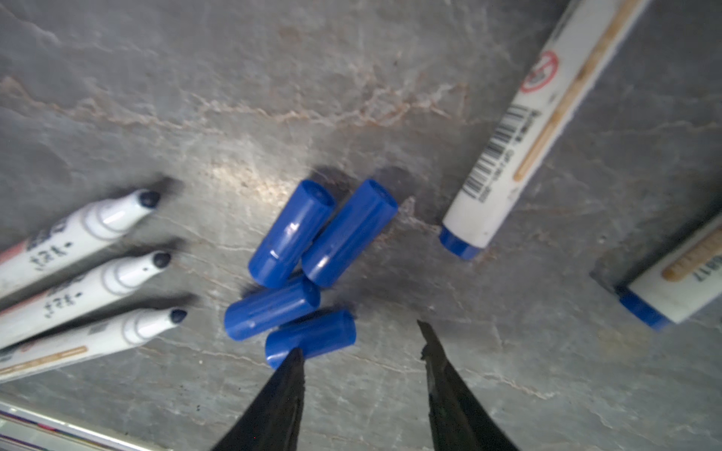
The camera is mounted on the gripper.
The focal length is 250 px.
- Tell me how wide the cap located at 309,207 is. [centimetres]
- 1.2 cm
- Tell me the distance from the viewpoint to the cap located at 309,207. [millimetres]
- 74 mm
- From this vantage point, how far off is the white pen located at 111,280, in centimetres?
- 8.8 cm
